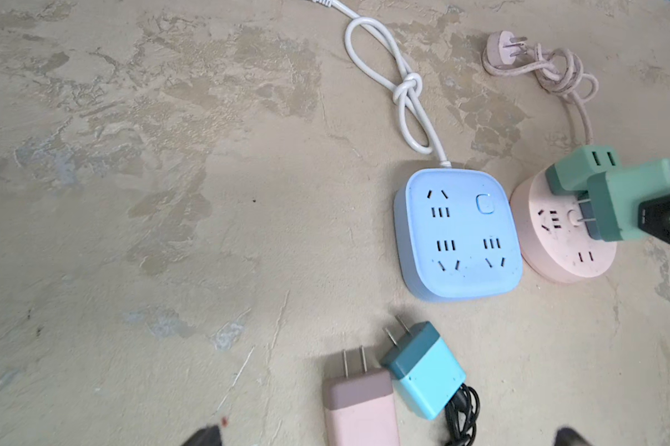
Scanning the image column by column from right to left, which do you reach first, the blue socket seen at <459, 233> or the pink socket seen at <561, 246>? the pink socket
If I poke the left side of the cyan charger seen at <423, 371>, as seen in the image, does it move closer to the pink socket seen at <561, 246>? yes
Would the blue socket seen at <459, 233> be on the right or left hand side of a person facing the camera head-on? left
